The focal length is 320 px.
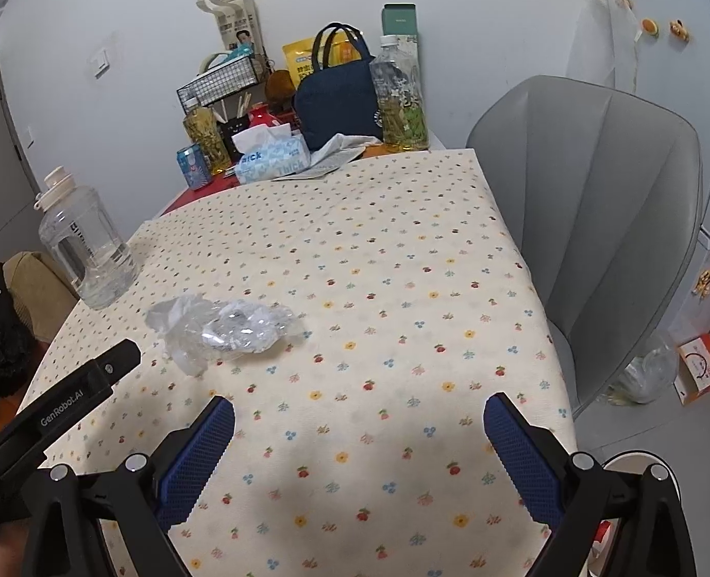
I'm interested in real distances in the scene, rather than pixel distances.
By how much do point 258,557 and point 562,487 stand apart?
0.169 meters

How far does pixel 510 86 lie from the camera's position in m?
0.771

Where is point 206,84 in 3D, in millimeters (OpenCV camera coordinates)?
(-429, -598, 705)

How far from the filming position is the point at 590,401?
405 mm

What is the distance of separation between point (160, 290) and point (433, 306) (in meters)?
0.347

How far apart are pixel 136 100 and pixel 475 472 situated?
137.3cm

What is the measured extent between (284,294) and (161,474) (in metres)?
0.247

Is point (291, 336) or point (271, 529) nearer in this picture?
point (271, 529)

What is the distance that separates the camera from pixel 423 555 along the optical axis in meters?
0.118

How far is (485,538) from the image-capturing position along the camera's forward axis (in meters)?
0.117

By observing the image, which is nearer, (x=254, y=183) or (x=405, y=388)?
(x=405, y=388)

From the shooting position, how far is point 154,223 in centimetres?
60.3

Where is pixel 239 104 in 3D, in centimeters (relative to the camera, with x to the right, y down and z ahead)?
(-31.3, -50.6, 72.0)

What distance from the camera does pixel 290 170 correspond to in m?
0.562

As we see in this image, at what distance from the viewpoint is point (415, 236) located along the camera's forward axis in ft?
1.094

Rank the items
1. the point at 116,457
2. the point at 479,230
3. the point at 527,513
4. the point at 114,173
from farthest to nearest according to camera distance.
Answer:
the point at 114,173, the point at 479,230, the point at 116,457, the point at 527,513

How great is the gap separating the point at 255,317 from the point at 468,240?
220mm

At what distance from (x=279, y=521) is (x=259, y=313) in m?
0.160

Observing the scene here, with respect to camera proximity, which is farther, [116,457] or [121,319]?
[121,319]

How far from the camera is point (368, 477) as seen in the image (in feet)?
0.526

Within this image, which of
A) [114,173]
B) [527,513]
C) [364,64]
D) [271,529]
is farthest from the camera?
[114,173]

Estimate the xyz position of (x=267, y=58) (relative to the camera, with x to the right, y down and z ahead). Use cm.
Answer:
(-27.0, -71.2, 76.1)

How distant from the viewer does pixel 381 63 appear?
45.6cm
